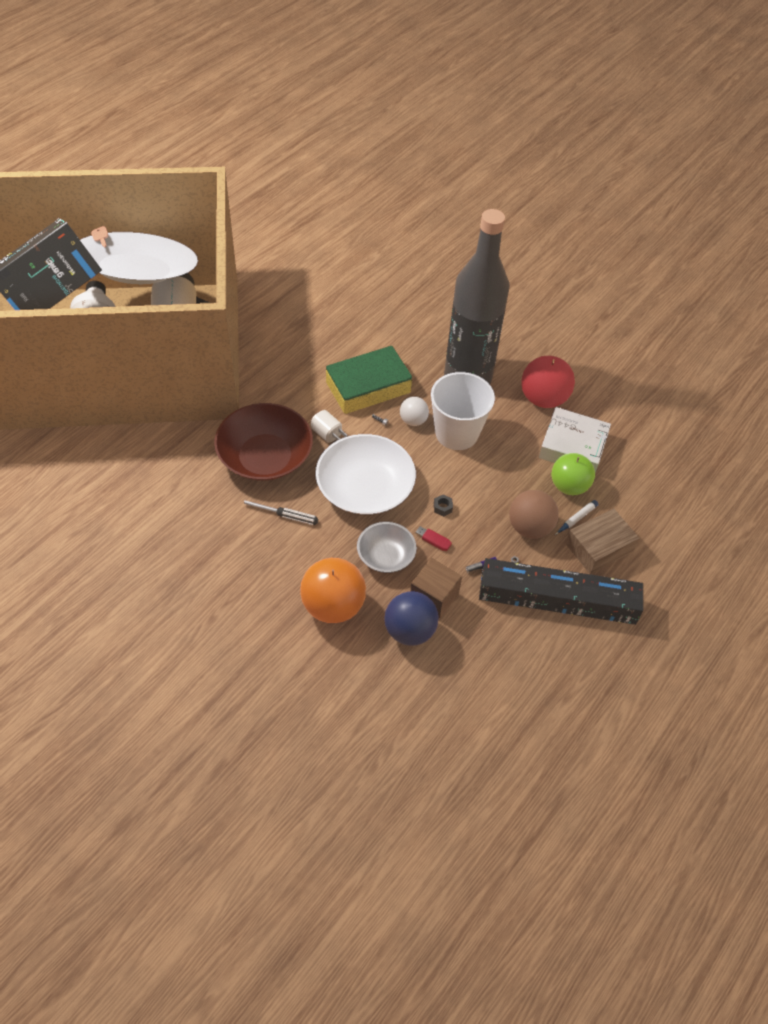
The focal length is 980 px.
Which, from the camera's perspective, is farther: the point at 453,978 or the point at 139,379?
the point at 139,379

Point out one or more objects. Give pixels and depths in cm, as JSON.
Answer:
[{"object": "nut", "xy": [443, 500], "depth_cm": 137.9}]

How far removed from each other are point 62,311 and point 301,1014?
881mm

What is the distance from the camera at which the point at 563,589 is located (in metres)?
1.27

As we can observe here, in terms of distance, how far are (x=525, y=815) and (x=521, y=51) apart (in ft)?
5.30

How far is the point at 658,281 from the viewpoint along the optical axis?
1.67 meters

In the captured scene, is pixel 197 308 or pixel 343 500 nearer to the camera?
pixel 197 308

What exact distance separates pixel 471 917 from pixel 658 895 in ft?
0.69

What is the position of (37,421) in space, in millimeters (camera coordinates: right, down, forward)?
(-503, -131, 1424)

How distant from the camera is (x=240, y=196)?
175.5 centimetres

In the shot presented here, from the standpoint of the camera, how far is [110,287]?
5.255 ft

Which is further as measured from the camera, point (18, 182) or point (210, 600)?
point (18, 182)

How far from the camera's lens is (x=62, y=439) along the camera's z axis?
1425 millimetres

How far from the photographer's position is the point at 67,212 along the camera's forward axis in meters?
1.48

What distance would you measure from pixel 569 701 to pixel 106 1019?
0.62m

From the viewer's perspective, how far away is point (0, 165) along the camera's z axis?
5.835 feet

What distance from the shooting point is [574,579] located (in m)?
1.28

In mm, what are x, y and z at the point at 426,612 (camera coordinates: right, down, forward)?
(52, 124, 1212)
